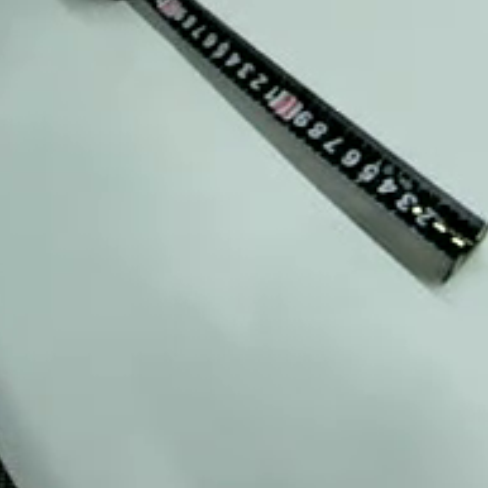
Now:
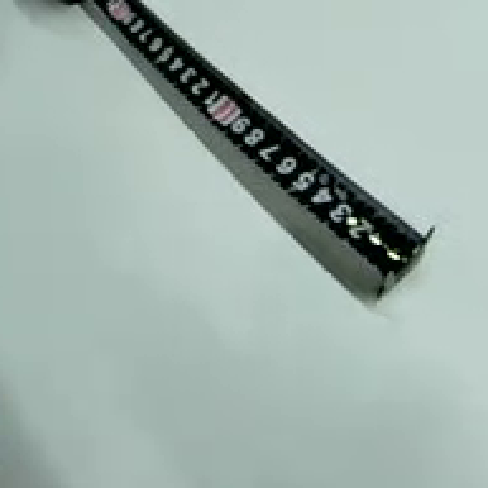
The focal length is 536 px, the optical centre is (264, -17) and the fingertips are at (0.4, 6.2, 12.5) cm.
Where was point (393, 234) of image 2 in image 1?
[457, 221]
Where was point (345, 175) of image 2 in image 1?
[409, 166]
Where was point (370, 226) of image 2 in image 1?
[435, 214]
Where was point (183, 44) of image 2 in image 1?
[239, 39]
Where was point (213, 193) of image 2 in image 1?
[263, 187]
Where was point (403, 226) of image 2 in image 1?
[465, 212]
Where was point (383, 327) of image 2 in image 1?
[429, 316]
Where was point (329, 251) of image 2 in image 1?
[397, 239]
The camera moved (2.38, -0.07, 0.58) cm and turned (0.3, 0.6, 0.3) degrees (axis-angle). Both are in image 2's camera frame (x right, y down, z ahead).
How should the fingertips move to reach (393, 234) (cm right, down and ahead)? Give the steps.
Same point in image 1: (457, 221)
Lens distortion: too large to triangulate
Depth ~ 16.9 cm
Right of the camera ~ 4.5 cm
Down from the camera ~ 8.8 cm
From the fingertips = (right, down, depth) - fingertips = (4.5, 8.8, 16.9) - (0.4, 6.2, 12.5) = (4.1, 2.6, 4.4) cm
If I closed now, would that point be between the fingertips? no
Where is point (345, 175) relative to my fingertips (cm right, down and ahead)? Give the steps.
Same point in image 1: (409, 166)
Lens distortion: too large to triangulate
Depth ~ 19.2 cm
Right of the camera ~ 3.1 cm
Down from the camera ~ 7.2 cm
From the fingertips = (right, down, depth) - fingertips = (3.1, 7.2, 19.2) - (0.4, 6.2, 12.5) = (2.7, 1.0, 6.7) cm
If I closed now, would that point be between the fingertips? no
